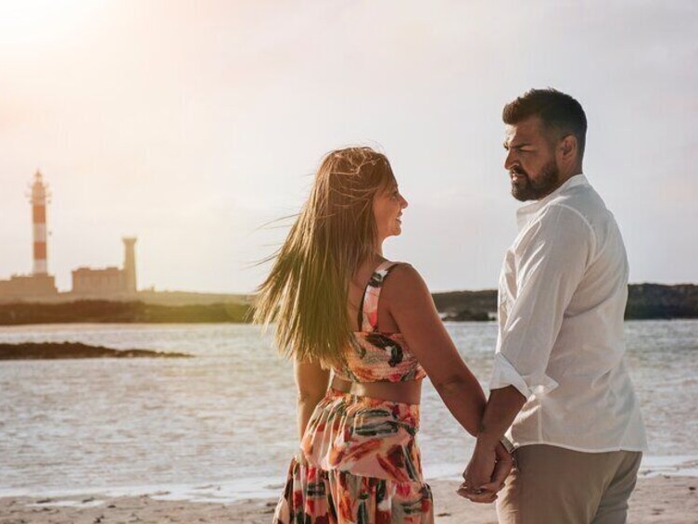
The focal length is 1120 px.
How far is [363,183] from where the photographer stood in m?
2.77

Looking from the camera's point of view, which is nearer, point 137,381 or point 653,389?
point 653,389

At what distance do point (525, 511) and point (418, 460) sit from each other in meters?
0.29

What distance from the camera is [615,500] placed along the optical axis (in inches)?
107

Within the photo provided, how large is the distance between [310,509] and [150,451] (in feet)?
40.9

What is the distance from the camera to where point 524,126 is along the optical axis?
279 cm

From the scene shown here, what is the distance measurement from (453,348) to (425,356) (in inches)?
3.0

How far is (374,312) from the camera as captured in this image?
2730mm

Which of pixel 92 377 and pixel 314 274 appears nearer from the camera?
pixel 314 274

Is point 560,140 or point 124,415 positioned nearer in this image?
point 560,140

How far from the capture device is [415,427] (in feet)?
9.21

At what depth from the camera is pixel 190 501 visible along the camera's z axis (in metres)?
9.19

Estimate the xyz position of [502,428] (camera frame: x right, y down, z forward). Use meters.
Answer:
(0.36, 0.39, 2.62)

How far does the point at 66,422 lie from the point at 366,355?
1924 cm

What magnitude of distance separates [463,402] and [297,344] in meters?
0.44

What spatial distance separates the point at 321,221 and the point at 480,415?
2.02 ft

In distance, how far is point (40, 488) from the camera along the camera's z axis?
11.2 meters

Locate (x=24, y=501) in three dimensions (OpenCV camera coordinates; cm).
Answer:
(-286, 211, 983)

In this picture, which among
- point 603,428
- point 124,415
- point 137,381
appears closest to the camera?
point 603,428

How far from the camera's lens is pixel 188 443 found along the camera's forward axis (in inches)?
621

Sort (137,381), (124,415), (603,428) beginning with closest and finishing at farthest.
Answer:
(603,428) → (124,415) → (137,381)

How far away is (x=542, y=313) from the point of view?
8.48ft

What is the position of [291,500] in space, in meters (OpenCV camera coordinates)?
(-0.15, 0.62, 2.90)
